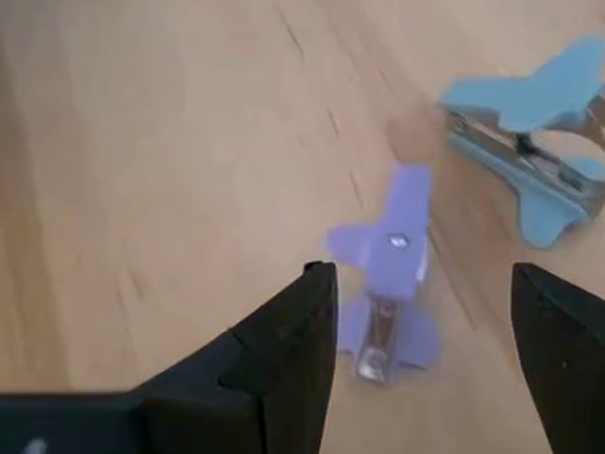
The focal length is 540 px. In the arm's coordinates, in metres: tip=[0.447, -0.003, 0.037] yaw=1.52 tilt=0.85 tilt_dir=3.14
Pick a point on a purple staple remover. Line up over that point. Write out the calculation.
Purple staple remover: pixel (387, 334)
Spot straight below the gripper: (426, 339)
Error right in the image ≈ -0.010 m
Error up in the image ≈ 0.000 m
Image right, in the arm's axes = (cos(yaw), sin(yaw)) = (cos(1.52), sin(1.52)) = (0.051, 0.999)
Image up, in the arm's axes = (-sin(yaw), cos(yaw)) = (-0.999, 0.051)
Move = error right × image right + error up × image up = -0.010 × (0.051, 0.999) + 0.000 × (-0.999, 0.051) = (-0.001, -0.010) m
Goal = tip + move = (0.447, -0.003) + (-0.001, -0.010) = (0.446, -0.013) m
Length of the move = √((-0.001)² + (-0.010)²) = 0.010 m
Already lined up (within 0.02 m)? 0.010 < 0.02, so yes
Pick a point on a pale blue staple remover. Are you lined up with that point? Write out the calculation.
Pale blue staple remover: pixel (498, 108)
Spot straight below the gripper: (426, 339)
Error right in the image ≈ 0.021 m
Error up in the image ≈ 0.051 m
Image right, in the arm's axes = (cos(yaw), sin(yaw)) = (cos(1.52), sin(1.52)) = (0.051, 0.999)
Image up, in the arm's axes = (-sin(yaw), cos(yaw)) = (-0.999, 0.051)
Move = error right × image right + error up × image up = 0.021 × (0.051, 0.999) + 0.051 × (-0.999, 0.051) = (-0.050, 0.024) m
Goal = tip + move = (0.447, -0.003) + (-0.050, 0.024) = (0.397, 0.021) m
Length of the move = √((-0.050)² + 0.024²) = 0.055 m
Lined up (within 0.02 m)? 0.055 ≥ 0.02, so no
